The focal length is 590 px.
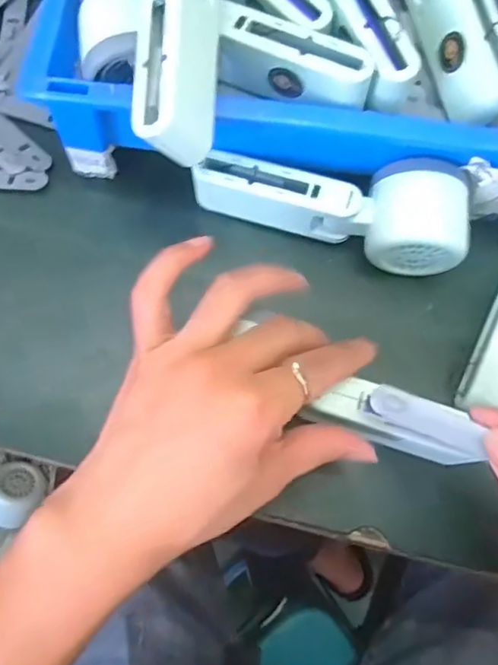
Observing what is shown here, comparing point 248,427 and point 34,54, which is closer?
point 248,427

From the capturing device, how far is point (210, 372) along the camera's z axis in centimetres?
25.3

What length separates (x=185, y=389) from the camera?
25.5 centimetres

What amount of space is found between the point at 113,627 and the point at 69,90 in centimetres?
40.5

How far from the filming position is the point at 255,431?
24.9 cm

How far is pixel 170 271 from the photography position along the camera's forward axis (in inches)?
10.88

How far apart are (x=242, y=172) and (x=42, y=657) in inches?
10.61

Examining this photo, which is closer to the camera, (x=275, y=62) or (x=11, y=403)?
(x=275, y=62)

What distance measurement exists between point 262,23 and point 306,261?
0.143m

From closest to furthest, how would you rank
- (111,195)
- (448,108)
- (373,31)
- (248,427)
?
1. (248,427)
2. (373,31)
3. (448,108)
4. (111,195)

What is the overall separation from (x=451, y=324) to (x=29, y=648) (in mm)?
287

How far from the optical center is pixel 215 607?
55.3cm

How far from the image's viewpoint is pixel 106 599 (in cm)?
25.0

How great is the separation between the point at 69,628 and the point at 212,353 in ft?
0.415

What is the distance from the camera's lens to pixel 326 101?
1.062 feet

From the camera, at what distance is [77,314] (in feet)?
1.256

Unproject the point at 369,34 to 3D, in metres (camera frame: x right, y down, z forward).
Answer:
(0.065, -0.161, 0.314)

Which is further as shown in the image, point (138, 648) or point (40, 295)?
point (138, 648)

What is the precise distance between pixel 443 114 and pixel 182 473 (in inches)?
10.31

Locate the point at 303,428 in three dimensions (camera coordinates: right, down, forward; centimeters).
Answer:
(2.7, 4.7, 29.7)

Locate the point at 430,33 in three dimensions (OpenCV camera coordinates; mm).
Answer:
(109, -179, 351)

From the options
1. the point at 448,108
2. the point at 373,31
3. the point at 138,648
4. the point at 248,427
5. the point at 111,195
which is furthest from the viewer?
the point at 138,648

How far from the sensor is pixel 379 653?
541 mm
